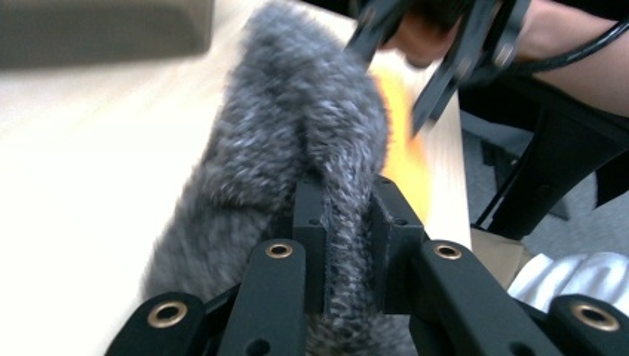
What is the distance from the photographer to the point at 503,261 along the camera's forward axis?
1.208ft

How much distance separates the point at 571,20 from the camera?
267 millimetres

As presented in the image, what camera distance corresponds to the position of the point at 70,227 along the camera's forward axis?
19.3 cm

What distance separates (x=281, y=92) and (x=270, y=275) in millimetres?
50

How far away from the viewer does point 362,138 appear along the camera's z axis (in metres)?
0.09

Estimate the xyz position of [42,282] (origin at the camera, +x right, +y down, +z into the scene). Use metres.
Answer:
(-0.146, 0.056, 0.171)

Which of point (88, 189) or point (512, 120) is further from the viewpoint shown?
point (512, 120)

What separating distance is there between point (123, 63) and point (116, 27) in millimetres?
37

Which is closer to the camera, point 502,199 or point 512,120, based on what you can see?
point 502,199

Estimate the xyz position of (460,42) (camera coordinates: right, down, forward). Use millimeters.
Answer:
(73, -68, 160)

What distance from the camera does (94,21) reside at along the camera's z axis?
25.7 cm

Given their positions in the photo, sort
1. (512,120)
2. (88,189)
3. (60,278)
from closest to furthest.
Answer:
(60,278) → (88,189) → (512,120)

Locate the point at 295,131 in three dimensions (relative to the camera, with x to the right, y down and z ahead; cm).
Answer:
(-0.5, -1.3, 8.8)

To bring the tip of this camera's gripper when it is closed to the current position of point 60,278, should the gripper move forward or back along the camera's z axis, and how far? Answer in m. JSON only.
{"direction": "forward", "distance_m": 0.061}

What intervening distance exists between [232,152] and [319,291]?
4.3cm

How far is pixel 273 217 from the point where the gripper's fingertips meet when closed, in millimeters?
29

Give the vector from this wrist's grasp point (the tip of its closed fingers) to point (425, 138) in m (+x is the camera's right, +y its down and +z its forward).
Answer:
(0.102, -0.047, 0.211)

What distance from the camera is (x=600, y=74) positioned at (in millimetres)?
304

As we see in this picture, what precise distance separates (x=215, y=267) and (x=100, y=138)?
0.683 ft

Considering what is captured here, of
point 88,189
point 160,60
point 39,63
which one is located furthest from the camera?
point 160,60

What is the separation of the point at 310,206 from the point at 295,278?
0.89 inches

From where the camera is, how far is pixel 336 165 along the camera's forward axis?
8.4 cm

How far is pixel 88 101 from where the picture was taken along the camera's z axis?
0.858 ft

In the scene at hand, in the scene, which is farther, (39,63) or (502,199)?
(502,199)

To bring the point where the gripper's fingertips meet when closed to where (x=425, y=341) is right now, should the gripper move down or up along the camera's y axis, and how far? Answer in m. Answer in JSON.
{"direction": "down", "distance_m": 0.027}

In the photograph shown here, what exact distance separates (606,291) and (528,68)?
0.21 m

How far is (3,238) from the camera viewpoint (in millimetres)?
181
